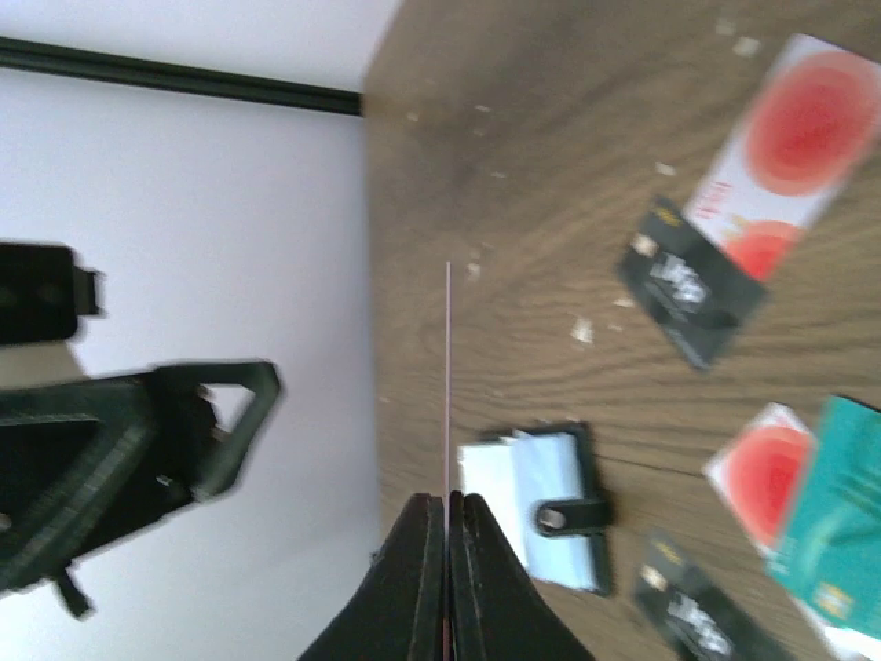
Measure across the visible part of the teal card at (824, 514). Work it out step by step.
Real size ~ 8.1 cm
Opposite edges: (824, 412), (824, 616)
Size in the image = 616 - 412 = 204 px
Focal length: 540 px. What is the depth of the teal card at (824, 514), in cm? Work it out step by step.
Distance from the camera = focal length * real size / size in the image = 540 * 8.1 / 204 = 21.4 cm
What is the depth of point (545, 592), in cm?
39.5
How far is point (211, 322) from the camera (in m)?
0.785
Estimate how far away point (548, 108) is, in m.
0.377
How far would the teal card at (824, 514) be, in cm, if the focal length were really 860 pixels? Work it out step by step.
Distance from the camera = focal length * real size / size in the image = 860 * 8.1 / 204 = 34.1 cm
